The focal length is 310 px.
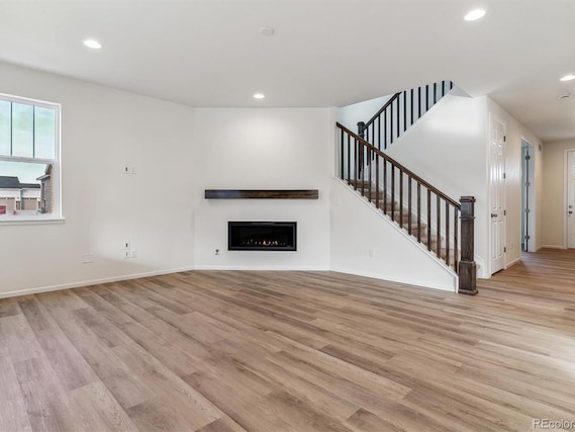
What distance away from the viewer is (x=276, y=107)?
214 inches

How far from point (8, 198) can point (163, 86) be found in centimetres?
244

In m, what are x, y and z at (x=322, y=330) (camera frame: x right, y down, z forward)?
(0.31, 1.02, 2.78)

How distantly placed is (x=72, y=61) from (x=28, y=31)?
0.63 meters

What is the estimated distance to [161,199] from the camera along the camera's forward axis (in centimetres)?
500

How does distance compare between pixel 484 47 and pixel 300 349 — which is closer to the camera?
pixel 300 349

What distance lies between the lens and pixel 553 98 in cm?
502

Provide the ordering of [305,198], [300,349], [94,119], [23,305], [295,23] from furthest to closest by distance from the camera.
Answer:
[305,198] > [94,119] > [23,305] > [295,23] > [300,349]

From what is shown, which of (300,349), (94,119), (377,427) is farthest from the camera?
(94,119)

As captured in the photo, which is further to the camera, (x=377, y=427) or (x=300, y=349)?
(x=300, y=349)

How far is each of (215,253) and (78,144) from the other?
103 inches

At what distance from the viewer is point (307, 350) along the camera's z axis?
239 centimetres

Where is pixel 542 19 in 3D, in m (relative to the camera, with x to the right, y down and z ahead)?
(2.24, -1.73, 2.84)

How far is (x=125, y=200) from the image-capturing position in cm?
459

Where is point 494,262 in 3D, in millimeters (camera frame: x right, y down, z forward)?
(3365, 759, 5209)

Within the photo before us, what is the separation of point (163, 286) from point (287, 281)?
175cm

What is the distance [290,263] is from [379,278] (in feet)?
4.90

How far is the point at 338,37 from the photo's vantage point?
309 centimetres

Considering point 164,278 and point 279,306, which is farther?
point 164,278

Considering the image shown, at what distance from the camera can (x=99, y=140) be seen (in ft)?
14.2

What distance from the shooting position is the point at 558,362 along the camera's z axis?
2288mm

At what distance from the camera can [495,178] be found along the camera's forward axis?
5.11m

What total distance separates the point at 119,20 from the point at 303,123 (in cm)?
327
